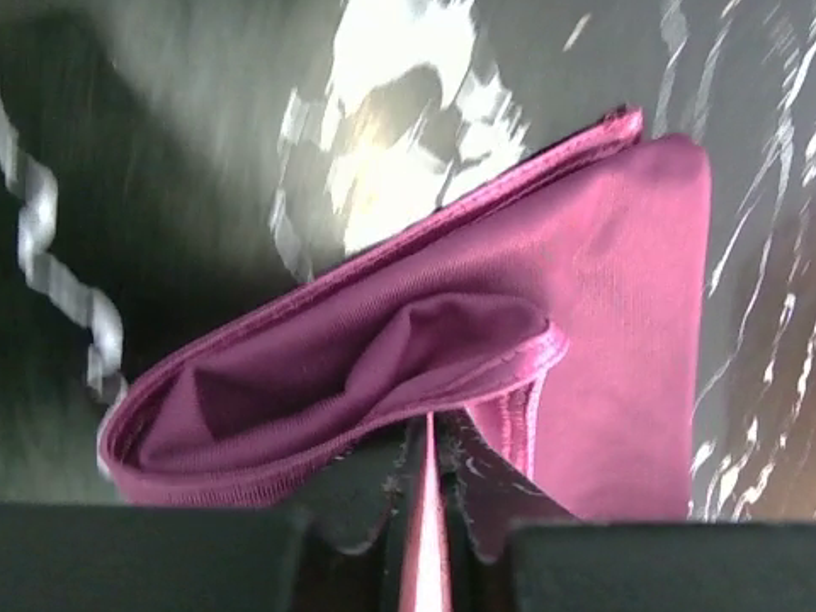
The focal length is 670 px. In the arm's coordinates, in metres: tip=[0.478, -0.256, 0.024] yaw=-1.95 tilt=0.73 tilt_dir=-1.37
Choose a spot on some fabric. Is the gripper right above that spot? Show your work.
Fabric: at (572, 395)
Going straight down, the gripper lands at: (408, 386)
Gap right in the image ≈ 0.053 m
Gap up in the image ≈ -0.021 m
Image right, in the arm's axes = (cos(yaw), sin(yaw)) = (cos(-1.95), sin(-1.95)) = (-0.370, -0.929)
Image up, in the arm's axes = (-sin(yaw), cos(yaw)) = (0.929, -0.370)
Move = gap right · image right + gap up · image up = 0.053 · (-0.370, -0.929) + (-0.021) · (0.929, -0.370) = (-0.039, -0.041) m
Goal = tip + move = (0.478, -0.256) + (-0.039, -0.041) = (0.439, -0.297) m
Length of the move = √((-0.039)² + (-0.041)²) = 0.057 m
Lined up (within 0.02 m)? 0.057 ≥ 0.02, so no
